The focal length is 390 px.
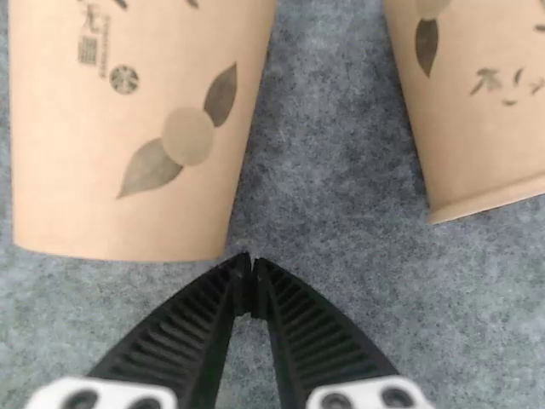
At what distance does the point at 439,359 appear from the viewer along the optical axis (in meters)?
0.14

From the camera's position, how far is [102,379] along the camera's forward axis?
7.6 centimetres

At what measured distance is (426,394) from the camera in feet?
0.45

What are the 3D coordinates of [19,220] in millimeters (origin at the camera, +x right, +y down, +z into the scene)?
(-59, 5, 92)

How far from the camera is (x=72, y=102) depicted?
83mm

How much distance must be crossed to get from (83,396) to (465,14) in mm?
117

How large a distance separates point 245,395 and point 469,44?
0.408 feet

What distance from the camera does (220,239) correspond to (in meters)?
0.11

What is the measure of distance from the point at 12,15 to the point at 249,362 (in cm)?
11.9

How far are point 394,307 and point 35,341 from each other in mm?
125

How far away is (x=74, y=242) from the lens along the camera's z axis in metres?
0.09

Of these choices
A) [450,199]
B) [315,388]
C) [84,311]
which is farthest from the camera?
[84,311]

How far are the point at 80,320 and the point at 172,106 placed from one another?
88mm

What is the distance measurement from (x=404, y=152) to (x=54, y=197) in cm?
11.5

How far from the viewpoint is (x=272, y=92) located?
0.470ft

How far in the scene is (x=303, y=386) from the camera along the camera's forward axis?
7.8cm

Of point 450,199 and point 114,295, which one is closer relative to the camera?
point 450,199

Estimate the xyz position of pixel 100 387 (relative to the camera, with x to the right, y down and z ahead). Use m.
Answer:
(-0.030, 0.034, 0.070)

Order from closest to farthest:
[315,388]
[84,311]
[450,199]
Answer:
[315,388]
[450,199]
[84,311]

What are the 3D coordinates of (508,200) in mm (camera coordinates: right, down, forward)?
(55, 0, 89)

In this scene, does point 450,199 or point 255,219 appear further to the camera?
point 255,219

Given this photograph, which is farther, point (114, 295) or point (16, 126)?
point (114, 295)

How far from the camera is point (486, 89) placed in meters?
0.09
